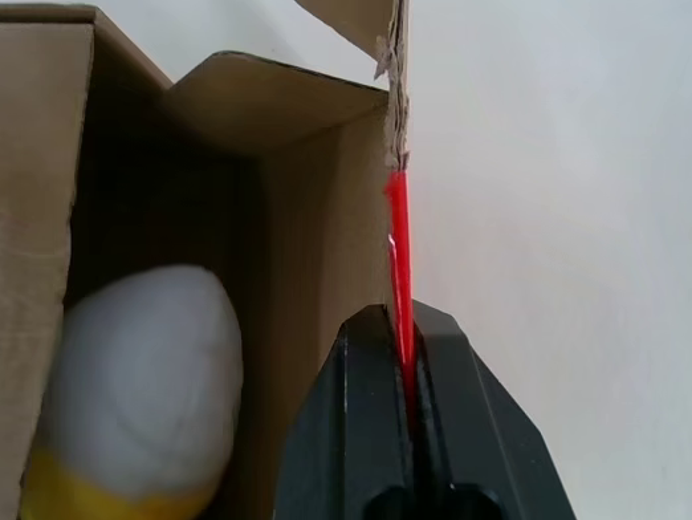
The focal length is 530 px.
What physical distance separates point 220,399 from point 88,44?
0.252 feet

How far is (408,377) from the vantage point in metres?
0.069

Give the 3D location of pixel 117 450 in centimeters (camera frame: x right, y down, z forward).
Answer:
(-4.6, 3.9, 10.5)

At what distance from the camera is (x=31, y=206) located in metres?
0.088

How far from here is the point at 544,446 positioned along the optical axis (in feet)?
0.199

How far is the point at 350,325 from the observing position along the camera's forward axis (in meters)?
0.073

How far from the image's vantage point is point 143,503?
0.108m

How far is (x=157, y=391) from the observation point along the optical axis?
11.0 cm

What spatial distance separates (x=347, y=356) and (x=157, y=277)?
0.073 meters

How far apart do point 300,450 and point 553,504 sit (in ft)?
0.096

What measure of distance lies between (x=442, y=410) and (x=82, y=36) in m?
0.086

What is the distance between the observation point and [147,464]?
10.8cm

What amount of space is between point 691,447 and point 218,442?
14.7cm

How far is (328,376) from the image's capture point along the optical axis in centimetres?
6.6

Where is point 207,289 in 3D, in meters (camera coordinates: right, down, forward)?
(-0.034, 0.007, 0.127)

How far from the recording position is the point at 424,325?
0.074 meters

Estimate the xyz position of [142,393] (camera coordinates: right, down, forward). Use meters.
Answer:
(-0.042, 0.028, 0.108)
